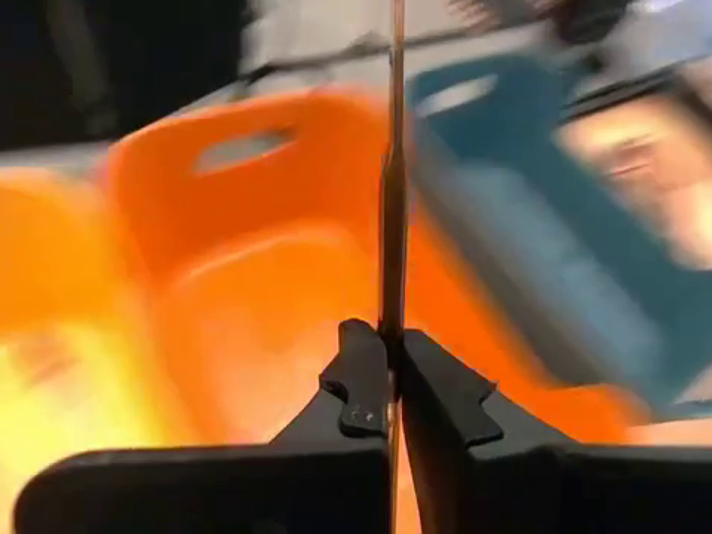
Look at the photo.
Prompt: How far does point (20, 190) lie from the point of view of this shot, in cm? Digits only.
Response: 22.2

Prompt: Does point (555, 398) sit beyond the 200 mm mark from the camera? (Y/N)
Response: Y

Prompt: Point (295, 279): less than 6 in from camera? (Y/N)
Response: N

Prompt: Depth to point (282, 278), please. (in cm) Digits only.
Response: 36.1

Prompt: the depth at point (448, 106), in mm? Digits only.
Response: 382

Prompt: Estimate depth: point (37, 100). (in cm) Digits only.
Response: 38.4

